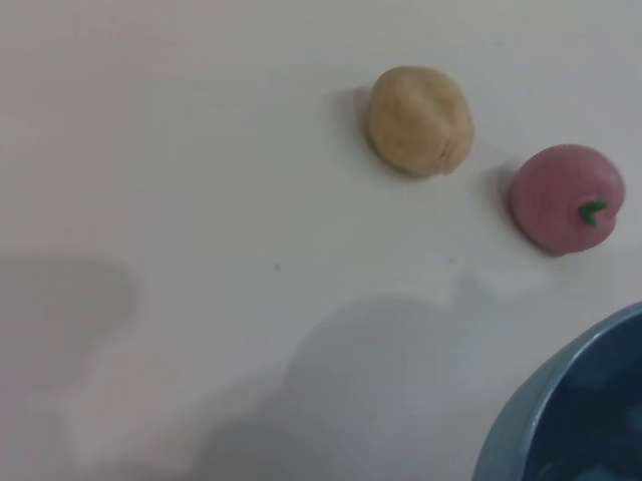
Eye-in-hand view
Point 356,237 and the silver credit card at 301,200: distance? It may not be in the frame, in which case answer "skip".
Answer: skip
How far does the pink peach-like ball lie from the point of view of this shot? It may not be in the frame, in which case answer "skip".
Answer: 14.2 inches
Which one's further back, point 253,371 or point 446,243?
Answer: Point 446,243
